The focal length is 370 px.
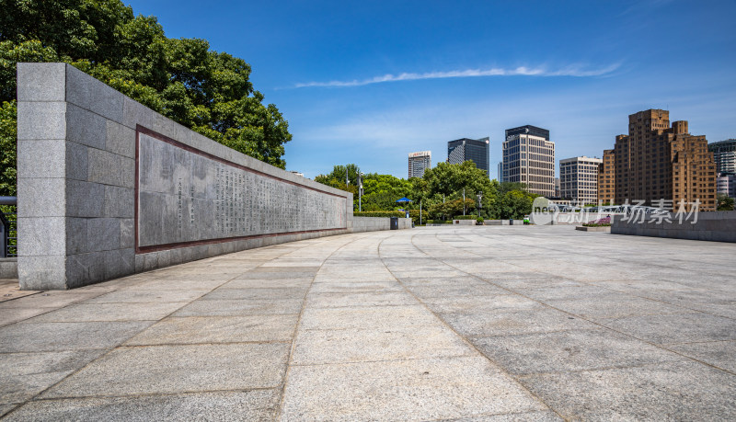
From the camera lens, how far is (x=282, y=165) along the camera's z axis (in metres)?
29.4

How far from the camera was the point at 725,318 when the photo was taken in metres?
4.11

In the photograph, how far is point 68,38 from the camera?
15945 mm

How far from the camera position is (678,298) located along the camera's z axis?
5.17 m

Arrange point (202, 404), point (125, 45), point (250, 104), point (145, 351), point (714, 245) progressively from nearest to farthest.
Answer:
point (202, 404)
point (145, 351)
point (714, 245)
point (125, 45)
point (250, 104)

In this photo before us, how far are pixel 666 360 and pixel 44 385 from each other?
4635 millimetres

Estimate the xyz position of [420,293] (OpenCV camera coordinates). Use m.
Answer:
(0.81, 1.27, 5.71)

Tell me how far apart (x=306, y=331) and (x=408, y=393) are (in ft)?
5.30

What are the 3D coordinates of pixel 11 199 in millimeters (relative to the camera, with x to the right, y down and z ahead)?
(-6643, -206, 6914)

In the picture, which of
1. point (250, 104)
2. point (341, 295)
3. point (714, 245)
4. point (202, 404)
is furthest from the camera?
point (250, 104)

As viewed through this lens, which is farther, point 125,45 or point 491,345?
point 125,45

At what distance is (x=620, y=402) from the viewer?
7.54 feet

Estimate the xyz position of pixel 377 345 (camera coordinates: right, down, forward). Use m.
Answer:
(0.09, 1.22, 3.38)

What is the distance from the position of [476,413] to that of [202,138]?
1085 cm

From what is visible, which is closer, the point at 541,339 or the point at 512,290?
the point at 541,339

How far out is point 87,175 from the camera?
6641mm

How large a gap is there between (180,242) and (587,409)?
972 cm

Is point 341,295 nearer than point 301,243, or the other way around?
point 341,295

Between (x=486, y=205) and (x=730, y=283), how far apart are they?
68.3m

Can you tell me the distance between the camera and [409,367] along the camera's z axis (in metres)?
2.86

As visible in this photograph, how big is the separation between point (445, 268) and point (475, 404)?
626 cm

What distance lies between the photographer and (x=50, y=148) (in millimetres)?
6129

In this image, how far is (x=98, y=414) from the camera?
221 centimetres
